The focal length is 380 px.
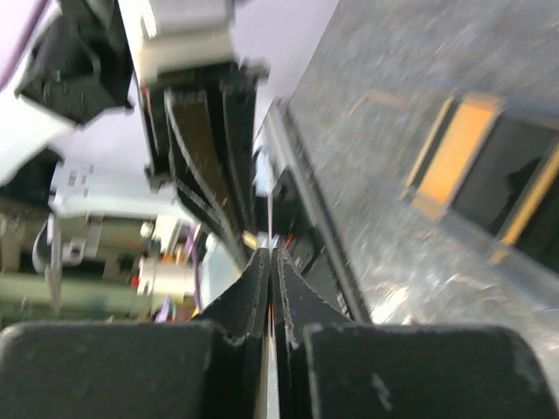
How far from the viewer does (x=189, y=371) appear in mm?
31

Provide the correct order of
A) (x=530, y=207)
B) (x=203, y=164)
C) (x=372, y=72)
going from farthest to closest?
(x=372, y=72) > (x=530, y=207) > (x=203, y=164)

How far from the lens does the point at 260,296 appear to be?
0.093 meters

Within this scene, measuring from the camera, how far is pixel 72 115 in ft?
1.042

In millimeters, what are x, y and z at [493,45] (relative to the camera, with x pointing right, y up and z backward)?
(182, 140, -321)

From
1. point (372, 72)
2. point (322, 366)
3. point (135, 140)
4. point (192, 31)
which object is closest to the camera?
point (322, 366)

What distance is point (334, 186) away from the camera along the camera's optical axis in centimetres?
51.4

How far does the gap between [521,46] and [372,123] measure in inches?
7.19

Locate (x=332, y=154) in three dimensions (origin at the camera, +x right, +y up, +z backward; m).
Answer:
(0.075, 0.079, -0.536)

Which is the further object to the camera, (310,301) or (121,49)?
(121,49)

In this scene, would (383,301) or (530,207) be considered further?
(383,301)

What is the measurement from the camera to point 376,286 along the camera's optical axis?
0.400m

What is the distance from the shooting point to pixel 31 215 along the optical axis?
1.527ft

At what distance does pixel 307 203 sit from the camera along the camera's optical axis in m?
0.562

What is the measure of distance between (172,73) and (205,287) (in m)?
0.845

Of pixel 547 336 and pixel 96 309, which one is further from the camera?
pixel 96 309

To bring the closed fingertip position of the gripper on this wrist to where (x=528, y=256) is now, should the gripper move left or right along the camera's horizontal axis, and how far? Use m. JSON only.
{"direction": "right", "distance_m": 0.170}

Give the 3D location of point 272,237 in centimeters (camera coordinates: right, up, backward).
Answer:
(-1.1, -4.6, -61.4)

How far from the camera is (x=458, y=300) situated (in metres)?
0.307

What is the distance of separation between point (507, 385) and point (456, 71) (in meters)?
0.383

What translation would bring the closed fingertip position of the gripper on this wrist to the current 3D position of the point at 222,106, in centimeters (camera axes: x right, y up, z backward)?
(-3.0, 7.8, -7.1)

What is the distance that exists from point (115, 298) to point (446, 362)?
611.5 cm

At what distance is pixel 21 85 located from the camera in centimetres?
29.4

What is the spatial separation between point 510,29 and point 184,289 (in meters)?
0.957

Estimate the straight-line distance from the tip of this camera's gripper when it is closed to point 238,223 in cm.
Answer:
9.7

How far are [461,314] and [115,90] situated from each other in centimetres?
32.9

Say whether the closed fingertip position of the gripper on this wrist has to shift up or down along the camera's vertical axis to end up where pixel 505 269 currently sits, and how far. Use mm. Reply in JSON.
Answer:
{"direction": "down", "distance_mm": 26}
